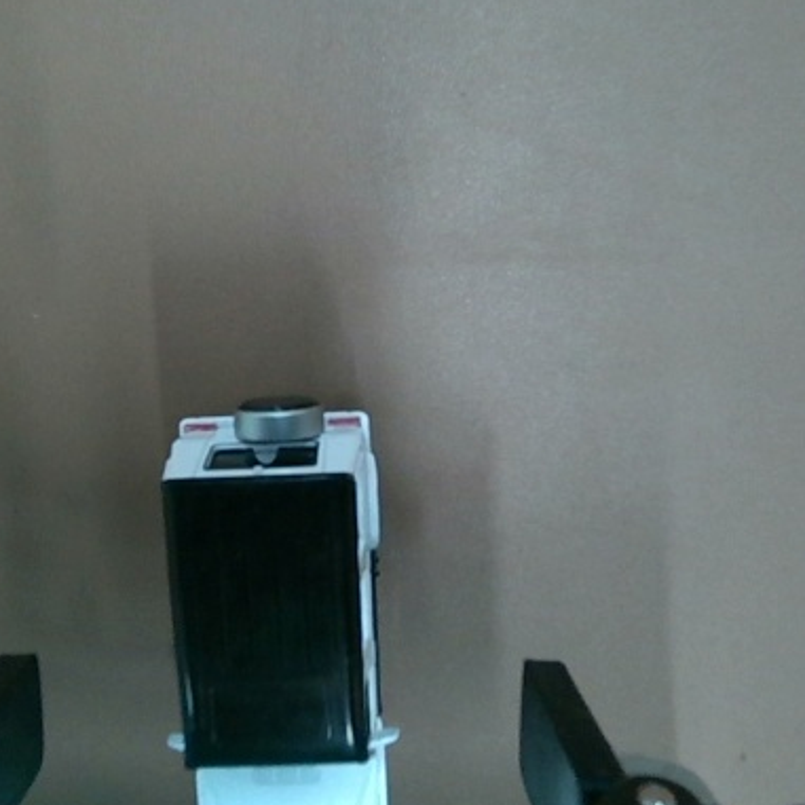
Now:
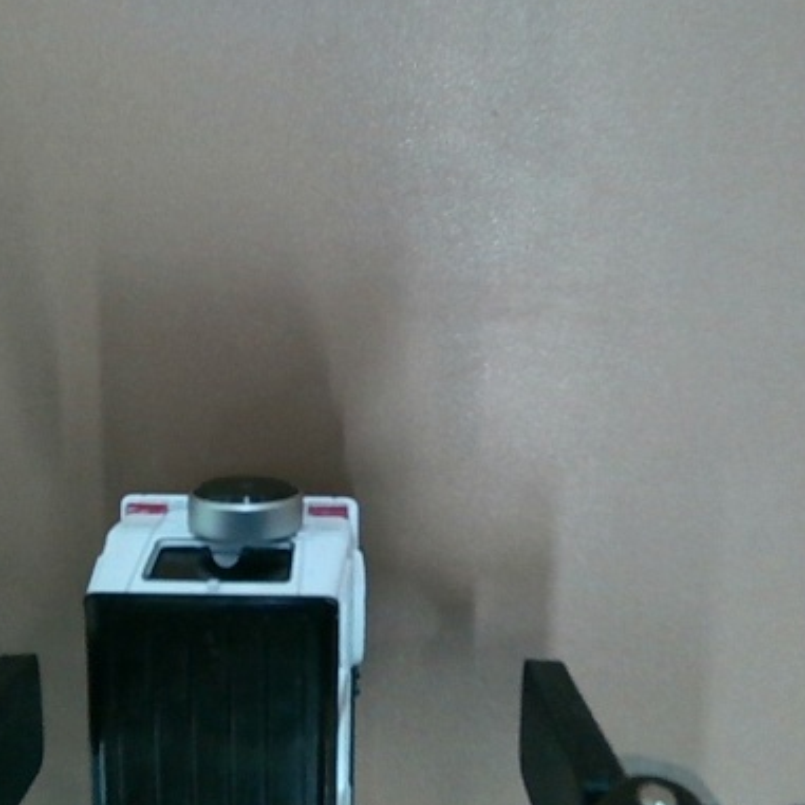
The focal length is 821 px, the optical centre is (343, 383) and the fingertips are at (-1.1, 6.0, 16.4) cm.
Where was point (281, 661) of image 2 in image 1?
[312, 524]
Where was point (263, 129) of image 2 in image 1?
[275, 119]
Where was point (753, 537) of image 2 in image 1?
[700, 433]
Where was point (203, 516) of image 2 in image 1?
[247, 423]
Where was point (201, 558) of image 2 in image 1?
[247, 457]
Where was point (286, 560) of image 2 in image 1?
[312, 454]
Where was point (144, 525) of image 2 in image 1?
[200, 437]
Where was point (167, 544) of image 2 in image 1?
[220, 447]
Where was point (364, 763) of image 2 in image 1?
[386, 632]
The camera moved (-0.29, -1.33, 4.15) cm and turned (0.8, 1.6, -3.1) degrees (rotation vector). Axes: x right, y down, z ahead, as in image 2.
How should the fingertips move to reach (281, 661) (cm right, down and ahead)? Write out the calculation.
In image 1: (312, 524)
Lens distortion: small
Corrected for the turn = (312, 524) rotated by (-0.8, -1.6, 3.1) degrees = (281, 534)
Disparity in y = 534 - 661 = -127 px
Pixels from centre = 534 - 383 = 151 px
Depth = (focal length × move down - pixels from centre × move ahead) / disparity = (821 × (-1.33) - 151 × 4.15) / (-127) = (-1091.93 - 626.65) / (-127) = -1718.58 / (-127) = 13.5 cm
Right of the camera = (x - centre x) × depth / focal length = (281 - 343) × 13.5 / 821 = -1.0 cm
Down from the camera = (y - centre y) × depth / focal length = (661 - 383) × 13.5 / 821 = 4.6 cm
Offset = (right, down, depth) - fingertips = (-1.0, 4.6, 13.5) - (-1.1, 6.0, 16.4) = (0.1, -1.4, -2.9) cm
Between the fingers? maybe
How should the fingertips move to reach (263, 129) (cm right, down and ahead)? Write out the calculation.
In image 1: (275, 119)
Lens distortion: small
Corrected for the turn = (275, 119) rotated by (-0.8, -1.6, 3.1) degrees = (266, 127)
Disparity in x = 266 - 263 = 3 px, too small to triangulate
Depth ≈ 17.3 cm
Right of the camera = (x - centre x) × depth / focal length = (263 - 343) × 17.3 / 821 = -1.7 cm
Down from the camera = (y - centre y) × depth / focal length = (129 - 383) × 17.3 / 821 = -5.4 cm
Offset = (right, down, depth) - fingertips = (-1.7, -5.4, 17.3) - (-1.1, 6.0, 16.4) = (-0.6, -11.4, 0.9) cm
Between the fingers? no
